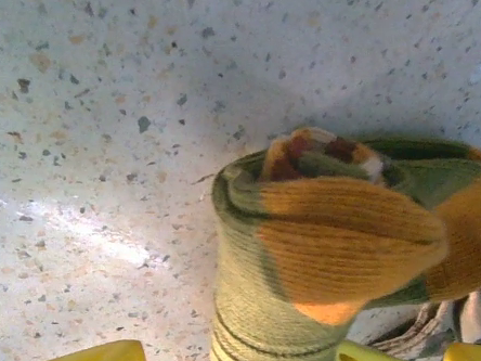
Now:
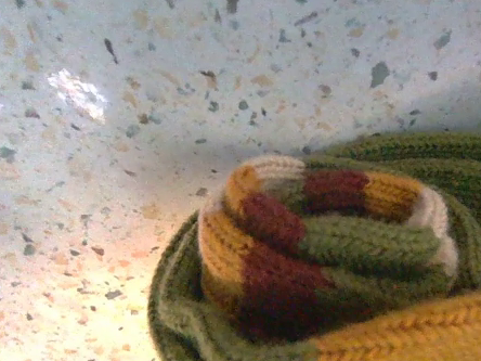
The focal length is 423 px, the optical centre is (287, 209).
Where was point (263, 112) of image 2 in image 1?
[63, 156]
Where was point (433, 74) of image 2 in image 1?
[182, 121]
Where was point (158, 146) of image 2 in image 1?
out of view
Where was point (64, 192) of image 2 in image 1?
out of view
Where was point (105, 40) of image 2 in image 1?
out of view
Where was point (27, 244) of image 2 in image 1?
out of view
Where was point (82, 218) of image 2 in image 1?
out of view
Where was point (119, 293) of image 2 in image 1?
out of view
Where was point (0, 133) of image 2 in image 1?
out of view
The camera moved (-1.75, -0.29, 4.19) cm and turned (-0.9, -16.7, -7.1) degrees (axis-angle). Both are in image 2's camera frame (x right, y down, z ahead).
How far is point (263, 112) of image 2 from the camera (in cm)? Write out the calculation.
Same point in image 1: (63, 156)
Lens distortion: small
Corrected for the turn = (63, 156) rotated by (0.9, 16.7, 7.1) degrees = (210, 137)
Disparity in x = 210 - 263 = -53 px
Pixels from centre = 210 - 287 = -77 px
Depth = (focal length × move right - pixels from centre × move ahead) / disparity = (423 × (-1.75) - (-77) × 4.19) / (-53) = (-740.25 - (-322.63)) / (-53) = -417.62 / (-53) = 7.9 cm
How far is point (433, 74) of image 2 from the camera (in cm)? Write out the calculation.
Same point in image 1: (182, 121)
Lens distortion: small
Corrected for the turn = (182, 121) rotated by (0.9, 16.7, 7.1) degrees = (319, 112)
Disparity in x = 319 - 433 = -114 px
Pixels from centre = 319 - 287 = 32 px
Depth = (focal length × move right - pixels from centre × move ahead) / disparity = (423 × (-1.75) - 32 × 4.19) / (-114) = (-740.25 - 134.08) / (-114) = -874.33 / (-114) = 7.7 cm
